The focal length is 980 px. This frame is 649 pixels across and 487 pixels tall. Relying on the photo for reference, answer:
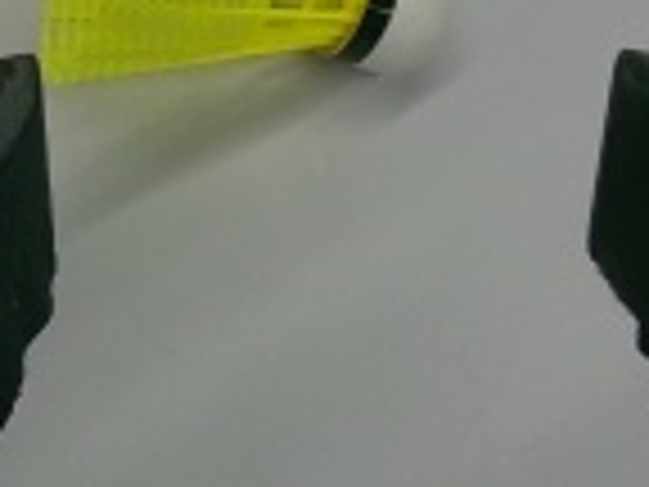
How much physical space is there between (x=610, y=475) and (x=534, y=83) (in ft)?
0.284

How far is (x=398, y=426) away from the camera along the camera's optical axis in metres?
0.202

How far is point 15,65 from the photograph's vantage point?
0.105 metres

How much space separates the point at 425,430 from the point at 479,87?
0.252ft

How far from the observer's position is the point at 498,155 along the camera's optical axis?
22.0cm

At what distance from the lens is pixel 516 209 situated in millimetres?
218

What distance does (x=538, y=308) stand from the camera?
0.704 feet

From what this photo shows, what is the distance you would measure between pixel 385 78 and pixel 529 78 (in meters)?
0.034

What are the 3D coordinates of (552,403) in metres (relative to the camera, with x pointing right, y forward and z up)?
(0.047, 0.211, -0.033)

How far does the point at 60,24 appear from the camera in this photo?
0.200m

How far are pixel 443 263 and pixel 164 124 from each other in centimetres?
6.6

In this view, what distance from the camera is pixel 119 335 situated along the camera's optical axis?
19.3cm

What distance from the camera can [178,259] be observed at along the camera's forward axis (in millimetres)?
199

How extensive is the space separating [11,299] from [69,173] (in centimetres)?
10.9

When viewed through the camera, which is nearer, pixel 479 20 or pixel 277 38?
pixel 277 38

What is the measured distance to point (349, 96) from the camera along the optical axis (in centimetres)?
21.5

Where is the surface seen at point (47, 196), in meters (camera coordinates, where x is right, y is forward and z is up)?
(-0.031, 0.108, 0.005)

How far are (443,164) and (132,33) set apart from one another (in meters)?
0.079

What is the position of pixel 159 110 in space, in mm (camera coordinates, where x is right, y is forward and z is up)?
(-35, 205, 28)
